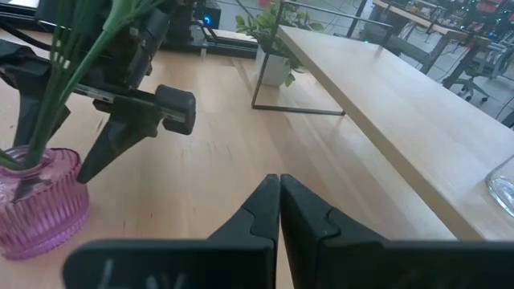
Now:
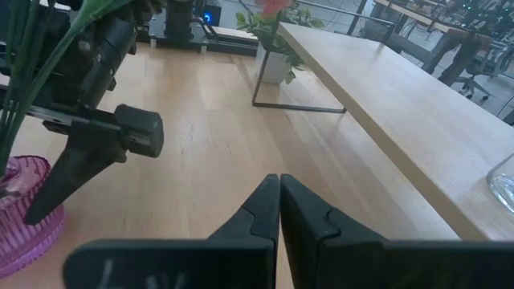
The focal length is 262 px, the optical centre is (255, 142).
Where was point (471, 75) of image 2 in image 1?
[470, 77]
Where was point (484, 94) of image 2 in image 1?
[483, 95]
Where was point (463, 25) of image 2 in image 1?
[462, 27]
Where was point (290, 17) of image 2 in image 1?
[289, 20]
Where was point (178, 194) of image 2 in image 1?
[178, 197]
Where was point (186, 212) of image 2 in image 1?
[186, 215]
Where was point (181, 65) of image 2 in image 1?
[181, 68]
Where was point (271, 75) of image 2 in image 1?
[270, 77]
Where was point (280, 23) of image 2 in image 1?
[280, 26]
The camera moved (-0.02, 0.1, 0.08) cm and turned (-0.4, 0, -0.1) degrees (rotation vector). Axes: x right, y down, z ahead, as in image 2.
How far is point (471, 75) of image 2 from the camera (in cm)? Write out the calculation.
In image 1: (470, 77)
Lens distortion: small
Without the rotation = (470, 77) rotated by (0.4, 0, 0.1) degrees = (470, 75)
Disparity in x = 470 - 471 = -1 px, too small to triangulate
Depth ≈ 333.8 cm
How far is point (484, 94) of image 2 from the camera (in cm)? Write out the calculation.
In image 1: (483, 95)
Lens distortion: small
Without the rotation = (483, 95) rotated by (0.4, 0, 0.1) degrees = (483, 94)
Disparity in x = 483 - 484 = -1 px, too small to triangulate
Depth ≈ 321.7 cm
